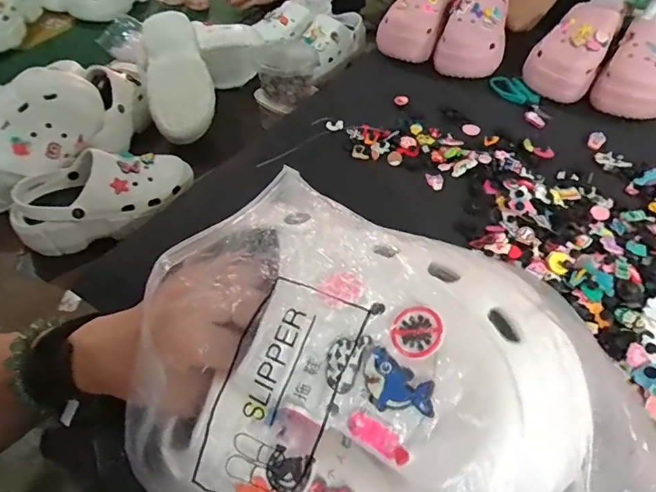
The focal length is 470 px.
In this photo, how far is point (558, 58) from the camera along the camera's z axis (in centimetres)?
77.3

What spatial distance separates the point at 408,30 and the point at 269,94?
0.889ft

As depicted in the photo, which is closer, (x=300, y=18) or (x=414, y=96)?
(x=414, y=96)

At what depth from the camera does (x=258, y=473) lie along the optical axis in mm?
226

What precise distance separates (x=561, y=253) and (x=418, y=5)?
52.2cm

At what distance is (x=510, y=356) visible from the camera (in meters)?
0.196

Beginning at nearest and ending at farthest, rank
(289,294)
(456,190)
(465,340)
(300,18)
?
(465,340)
(289,294)
(456,190)
(300,18)

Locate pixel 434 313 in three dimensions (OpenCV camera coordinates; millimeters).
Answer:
(48, 31, 214)

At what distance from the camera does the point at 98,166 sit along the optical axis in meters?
0.623

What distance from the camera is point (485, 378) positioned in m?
0.193

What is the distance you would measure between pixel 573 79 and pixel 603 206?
0.841ft

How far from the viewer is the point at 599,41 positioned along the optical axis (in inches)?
30.21

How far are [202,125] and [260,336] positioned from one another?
0.652 metres

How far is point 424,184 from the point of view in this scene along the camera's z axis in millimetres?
654

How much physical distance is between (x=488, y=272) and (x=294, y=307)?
9.6 cm

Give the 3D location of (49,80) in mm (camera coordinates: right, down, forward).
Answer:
(-389, -230, 642)

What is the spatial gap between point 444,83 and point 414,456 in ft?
2.418

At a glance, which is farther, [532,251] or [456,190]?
[456,190]

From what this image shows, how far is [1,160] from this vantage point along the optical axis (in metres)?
0.623

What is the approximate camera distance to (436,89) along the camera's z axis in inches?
31.71

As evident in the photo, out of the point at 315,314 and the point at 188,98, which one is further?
the point at 188,98

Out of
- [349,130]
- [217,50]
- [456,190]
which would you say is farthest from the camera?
[217,50]

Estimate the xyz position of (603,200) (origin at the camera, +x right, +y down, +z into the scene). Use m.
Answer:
(0.361, -0.059, 0.632)
